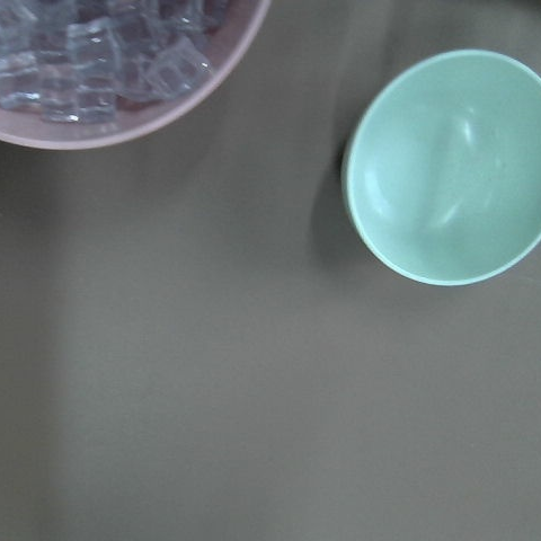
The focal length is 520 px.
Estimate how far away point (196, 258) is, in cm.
35.9
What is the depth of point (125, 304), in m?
0.36
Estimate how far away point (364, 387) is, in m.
0.39
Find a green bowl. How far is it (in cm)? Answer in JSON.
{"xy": [448, 171], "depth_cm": 35.3}
